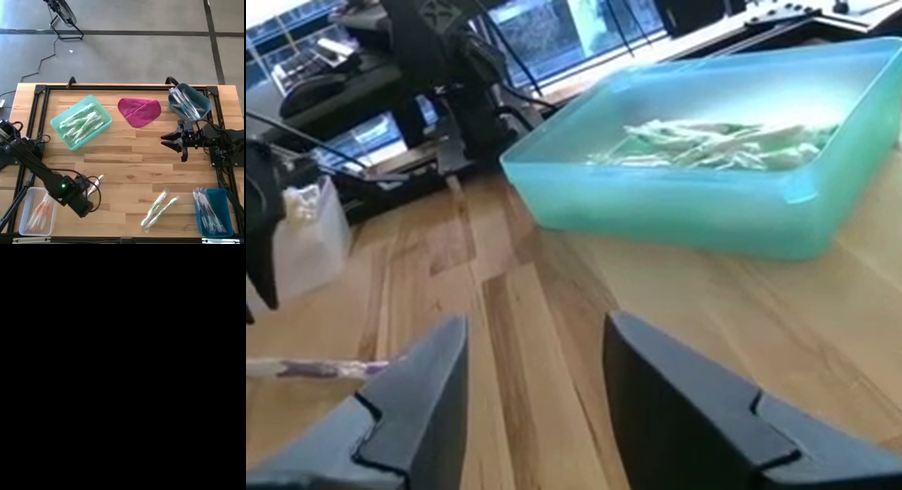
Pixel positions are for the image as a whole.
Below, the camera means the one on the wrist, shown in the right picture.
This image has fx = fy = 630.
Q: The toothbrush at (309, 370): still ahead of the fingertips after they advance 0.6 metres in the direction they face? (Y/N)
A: N
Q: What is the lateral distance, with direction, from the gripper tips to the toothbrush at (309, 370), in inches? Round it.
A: 6 inches to the left
